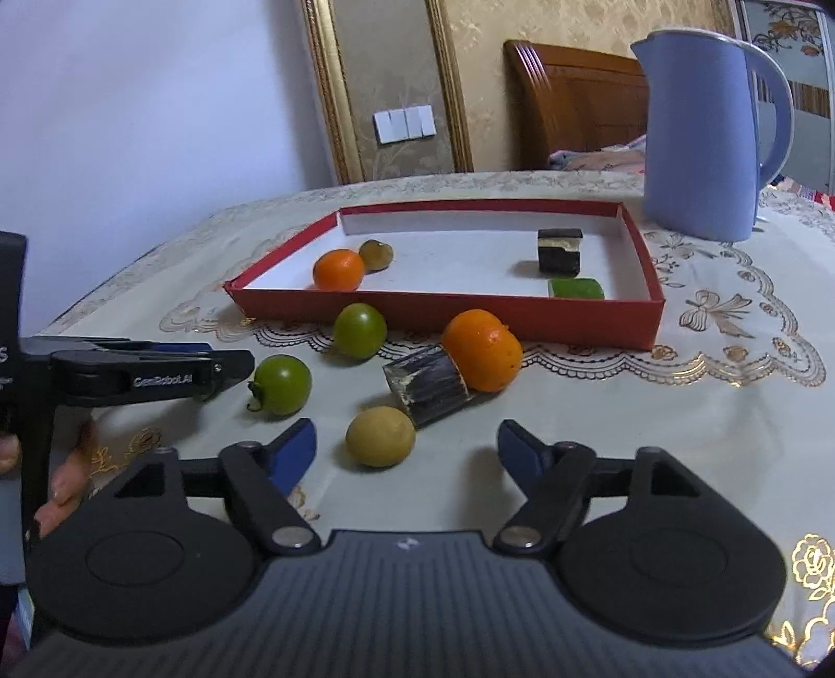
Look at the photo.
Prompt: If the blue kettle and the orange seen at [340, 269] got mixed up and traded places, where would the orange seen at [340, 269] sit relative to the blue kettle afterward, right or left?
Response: right

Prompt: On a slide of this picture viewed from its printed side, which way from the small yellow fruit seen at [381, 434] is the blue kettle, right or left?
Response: right

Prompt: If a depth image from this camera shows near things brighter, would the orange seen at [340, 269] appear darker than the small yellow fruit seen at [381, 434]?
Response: yes

